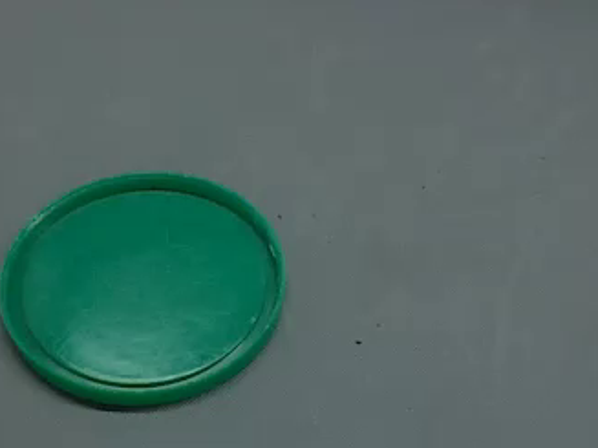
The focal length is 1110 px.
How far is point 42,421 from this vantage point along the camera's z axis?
11.99 inches

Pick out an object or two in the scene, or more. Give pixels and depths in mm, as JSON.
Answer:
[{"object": "green lid", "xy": [145, 288], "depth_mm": 331}]

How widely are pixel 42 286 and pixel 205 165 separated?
0.233 ft

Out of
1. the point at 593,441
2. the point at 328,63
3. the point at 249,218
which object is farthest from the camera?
the point at 328,63

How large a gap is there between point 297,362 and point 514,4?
17.7 centimetres

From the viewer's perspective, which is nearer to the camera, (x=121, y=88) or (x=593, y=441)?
(x=593, y=441)

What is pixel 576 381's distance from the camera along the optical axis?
0.31m

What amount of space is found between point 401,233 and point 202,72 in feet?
0.34

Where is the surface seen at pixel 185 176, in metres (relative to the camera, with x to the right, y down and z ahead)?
(-0.037, -0.015, 0.359)

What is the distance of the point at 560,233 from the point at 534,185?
0.02 metres

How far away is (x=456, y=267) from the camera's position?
1.111ft

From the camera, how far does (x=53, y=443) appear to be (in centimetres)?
30.0

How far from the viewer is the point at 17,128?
1.259 feet

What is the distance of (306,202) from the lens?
0.36 m

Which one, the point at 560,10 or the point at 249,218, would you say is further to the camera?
the point at 560,10

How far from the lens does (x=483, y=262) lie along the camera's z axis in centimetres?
34.0

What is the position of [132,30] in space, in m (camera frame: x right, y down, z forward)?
(-0.062, -0.072, 0.417)

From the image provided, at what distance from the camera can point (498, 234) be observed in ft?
1.14
